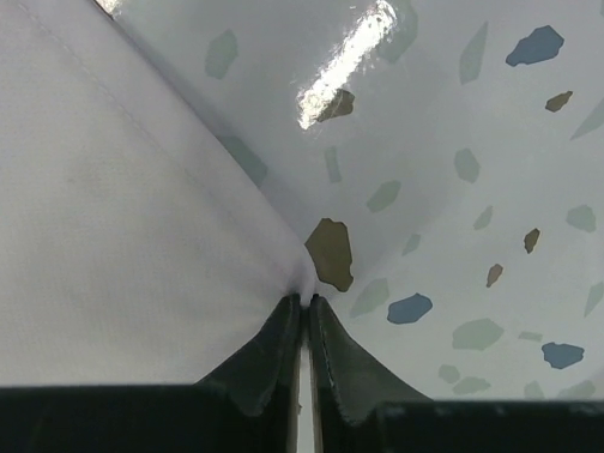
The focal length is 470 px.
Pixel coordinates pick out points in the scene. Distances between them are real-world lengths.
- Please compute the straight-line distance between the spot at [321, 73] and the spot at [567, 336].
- It comes to 13.9 centimetres.
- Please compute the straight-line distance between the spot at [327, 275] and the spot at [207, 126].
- It comes to 5.8 centimetres.
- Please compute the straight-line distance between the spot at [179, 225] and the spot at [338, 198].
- It comes to 4.6 centimetres.
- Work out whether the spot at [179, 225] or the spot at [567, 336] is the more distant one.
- The spot at [567, 336] is deeper.
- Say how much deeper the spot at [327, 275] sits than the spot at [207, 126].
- Roughly 2.6 centimetres.
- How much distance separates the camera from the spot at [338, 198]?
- 13.8 centimetres.
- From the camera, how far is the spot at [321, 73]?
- Depth: 12.2 centimetres.
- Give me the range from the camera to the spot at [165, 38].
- It's about 11.3 centimetres away.
